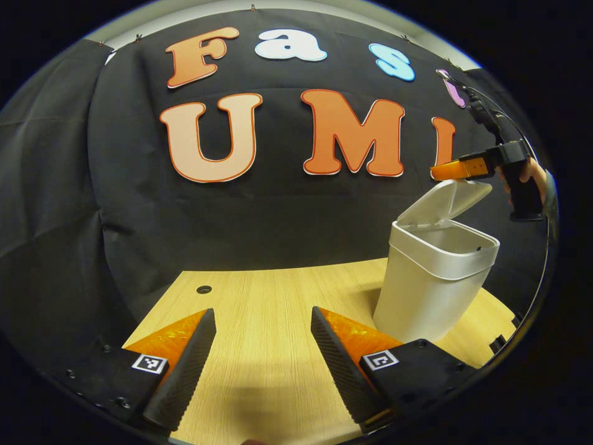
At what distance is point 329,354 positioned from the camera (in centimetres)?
9.6

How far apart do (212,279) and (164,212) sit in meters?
0.343

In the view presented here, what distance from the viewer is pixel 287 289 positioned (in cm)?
66.4

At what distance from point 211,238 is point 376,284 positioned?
0.637m

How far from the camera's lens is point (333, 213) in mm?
670

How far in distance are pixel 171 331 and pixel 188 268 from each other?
2.226ft

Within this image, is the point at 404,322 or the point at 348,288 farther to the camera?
the point at 348,288

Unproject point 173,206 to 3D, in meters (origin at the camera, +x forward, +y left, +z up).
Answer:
(0.556, 0.395, 0.061)

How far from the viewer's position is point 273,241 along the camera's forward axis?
683 millimetres

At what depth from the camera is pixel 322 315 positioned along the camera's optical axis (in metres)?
0.128

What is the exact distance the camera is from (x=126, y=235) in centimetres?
44.6

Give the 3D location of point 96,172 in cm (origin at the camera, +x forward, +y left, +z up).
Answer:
(31.3, 52.8, 16.5)

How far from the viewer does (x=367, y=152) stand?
591mm

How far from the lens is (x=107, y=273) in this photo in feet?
1.223

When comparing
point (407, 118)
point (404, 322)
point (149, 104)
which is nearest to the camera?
point (404, 322)

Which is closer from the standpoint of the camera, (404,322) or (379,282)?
(404,322)

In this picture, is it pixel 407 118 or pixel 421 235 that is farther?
pixel 407 118

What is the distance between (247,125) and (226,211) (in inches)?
12.25

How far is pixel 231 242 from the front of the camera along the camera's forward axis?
653 mm

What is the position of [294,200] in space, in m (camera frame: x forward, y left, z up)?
(0.625, 0.006, 0.080)

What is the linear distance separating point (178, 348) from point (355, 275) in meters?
0.747

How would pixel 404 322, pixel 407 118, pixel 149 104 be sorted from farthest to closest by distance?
pixel 407 118 > pixel 149 104 > pixel 404 322

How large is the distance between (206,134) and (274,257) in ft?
1.727
